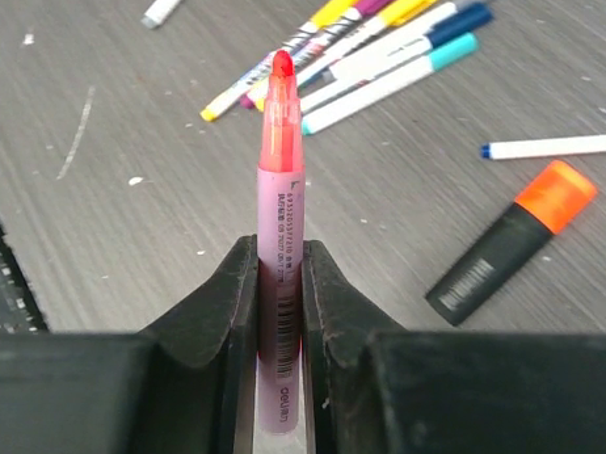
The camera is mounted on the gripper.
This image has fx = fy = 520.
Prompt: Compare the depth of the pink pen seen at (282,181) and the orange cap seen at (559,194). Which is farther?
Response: orange cap

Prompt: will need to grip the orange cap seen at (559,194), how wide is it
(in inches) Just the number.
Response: 1.3

